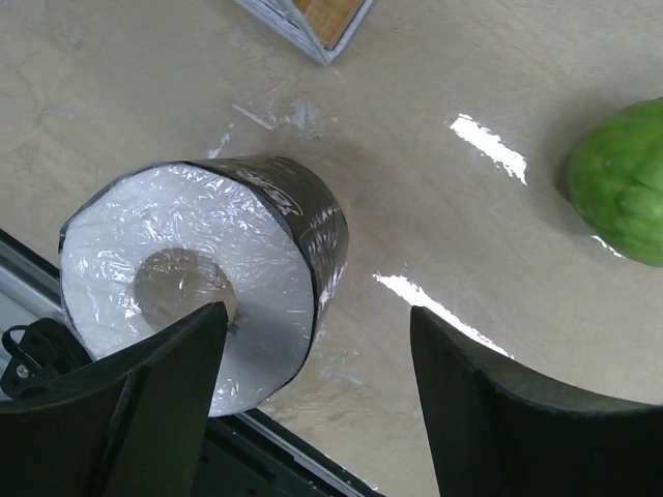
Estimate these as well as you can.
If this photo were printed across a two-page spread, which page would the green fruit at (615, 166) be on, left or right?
Right.
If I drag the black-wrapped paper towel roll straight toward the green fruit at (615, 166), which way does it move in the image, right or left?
Right.
